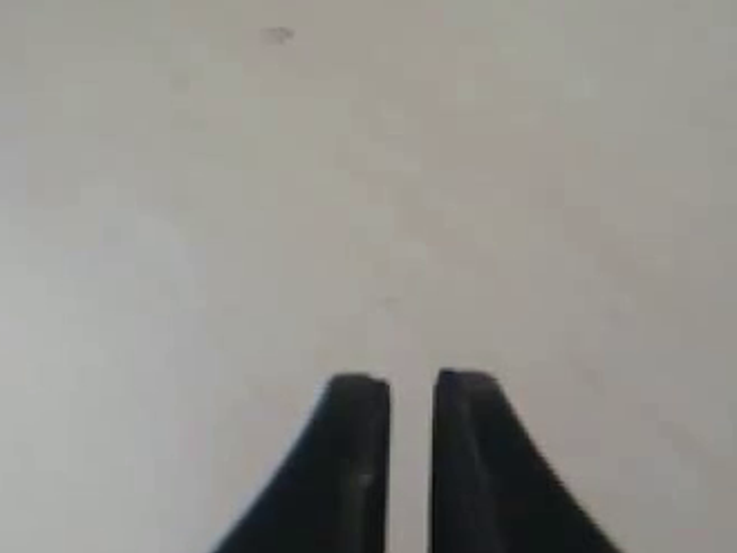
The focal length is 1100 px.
the camera and pixel 341,294 more than 0.12 m apart? Reply YES or NO.
Answer:
YES
How far is pixel 341,294 away from pixel 675,272? A rough figure will do.
Answer:
0.09 m
Along the viewing direction, how far away is pixel 355,289? A rough figure will do.
Answer:
0.29 m
How far back from the lens is pixel 189,227? A rough figure will do.
Answer:
0.30 m
What's the depth of pixel 384,341 in this frame? A rough figure will do.
Answer:
0.28 m
Estimate the distance that separates pixel 209,285 and pixel 384,341. A rough figure will do.
Answer:
0.05 m
